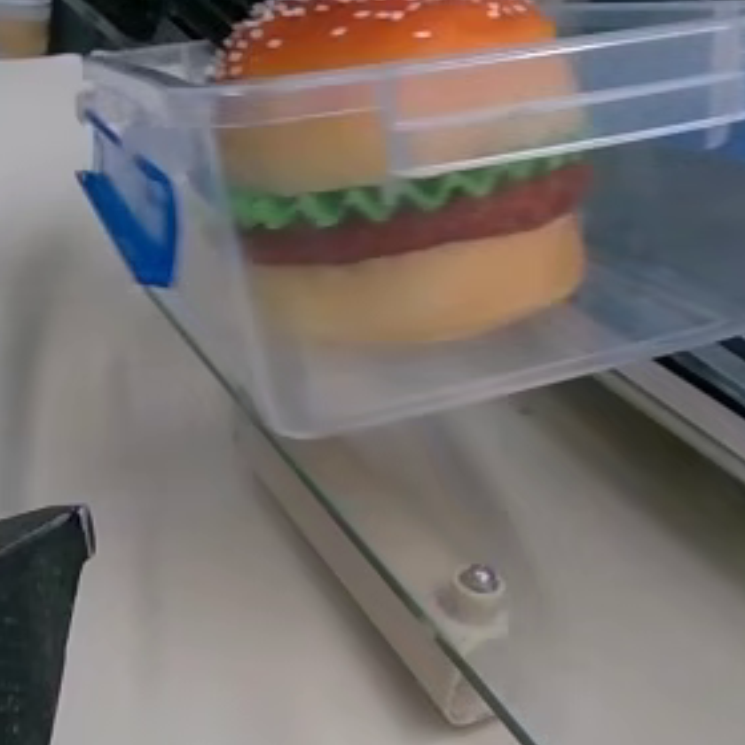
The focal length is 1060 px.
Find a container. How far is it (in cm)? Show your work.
Position in the image: (674, 102)
Edges: (459, 57), (493, 396)
Span in the image = sqrt((493 - 459)^2 + (396 - 57)^2) = 341 px
Actual span ≈ 7.1 cm
Depth = focal length * actual span / span in the image = 1060 * 7.1 / 341 = 22.1 cm
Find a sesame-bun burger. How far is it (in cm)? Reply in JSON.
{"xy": [365, 256], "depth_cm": 20.6}
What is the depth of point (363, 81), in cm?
18.4
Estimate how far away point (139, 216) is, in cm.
25.2
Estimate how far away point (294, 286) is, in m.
0.21
